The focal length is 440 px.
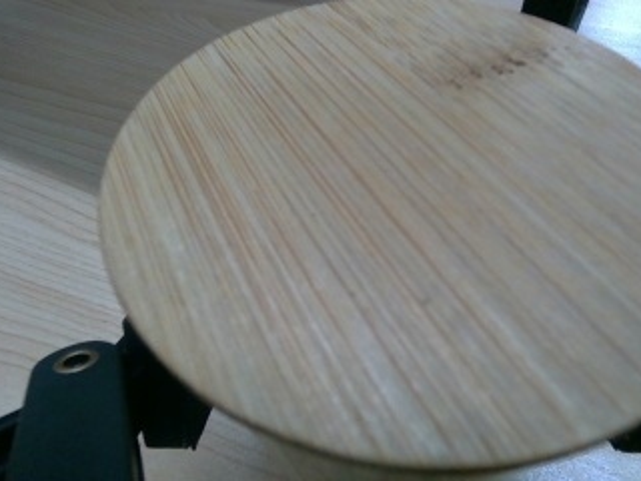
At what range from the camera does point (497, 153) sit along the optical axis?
0.073 metres

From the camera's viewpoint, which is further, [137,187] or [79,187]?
[79,187]

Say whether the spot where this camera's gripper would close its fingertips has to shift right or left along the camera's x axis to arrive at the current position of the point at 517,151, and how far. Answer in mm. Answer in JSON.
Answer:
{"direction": "right", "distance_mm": 18}

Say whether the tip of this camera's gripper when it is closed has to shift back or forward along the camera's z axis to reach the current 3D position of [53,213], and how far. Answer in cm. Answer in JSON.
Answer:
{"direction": "forward", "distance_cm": 7.6}

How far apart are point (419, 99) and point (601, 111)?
3.4 centimetres

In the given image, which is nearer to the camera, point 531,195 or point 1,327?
point 531,195

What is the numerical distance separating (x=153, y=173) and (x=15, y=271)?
0.419 feet

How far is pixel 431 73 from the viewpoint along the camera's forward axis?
0.087 meters

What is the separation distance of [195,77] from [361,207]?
0.049 metres

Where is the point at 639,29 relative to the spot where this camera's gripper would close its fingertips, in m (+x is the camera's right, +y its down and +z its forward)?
(0.167, -0.130, 0.125)

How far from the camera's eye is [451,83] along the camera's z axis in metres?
0.085

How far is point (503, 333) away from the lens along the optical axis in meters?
0.055

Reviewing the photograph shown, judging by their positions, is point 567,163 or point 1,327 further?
point 1,327

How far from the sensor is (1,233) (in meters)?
0.183

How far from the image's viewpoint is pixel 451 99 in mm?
82

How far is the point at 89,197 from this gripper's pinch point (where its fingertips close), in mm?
141

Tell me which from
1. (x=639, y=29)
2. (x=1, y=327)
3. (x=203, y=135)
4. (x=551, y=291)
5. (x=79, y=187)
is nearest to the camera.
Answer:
(x=551, y=291)

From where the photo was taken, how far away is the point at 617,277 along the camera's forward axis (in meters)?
0.058

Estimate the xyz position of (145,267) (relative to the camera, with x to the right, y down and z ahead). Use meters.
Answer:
(-0.026, 0.004, 0.066)

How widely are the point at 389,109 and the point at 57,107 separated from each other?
225 millimetres

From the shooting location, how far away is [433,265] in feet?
0.203

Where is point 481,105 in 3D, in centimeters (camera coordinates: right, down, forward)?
(3.1, -2.6, 8.1)

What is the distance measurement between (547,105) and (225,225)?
6.3cm

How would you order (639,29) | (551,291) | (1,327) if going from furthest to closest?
(639,29) > (1,327) > (551,291)

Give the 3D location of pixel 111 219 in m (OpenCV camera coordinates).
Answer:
(-0.034, -0.003, 0.072)

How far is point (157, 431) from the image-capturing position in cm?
8.3

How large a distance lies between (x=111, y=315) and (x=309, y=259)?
0.372ft
